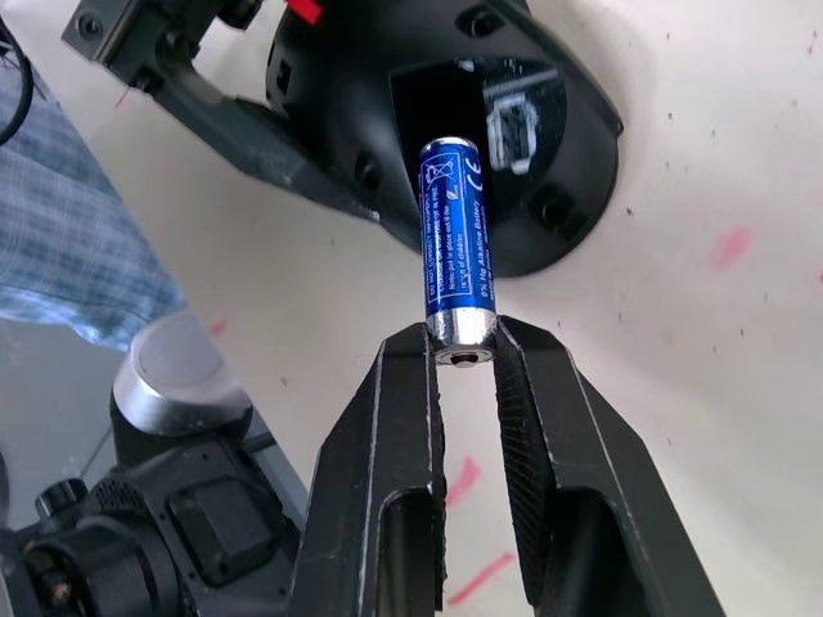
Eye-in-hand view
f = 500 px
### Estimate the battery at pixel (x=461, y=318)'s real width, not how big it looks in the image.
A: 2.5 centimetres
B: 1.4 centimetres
B: 1.4 centimetres

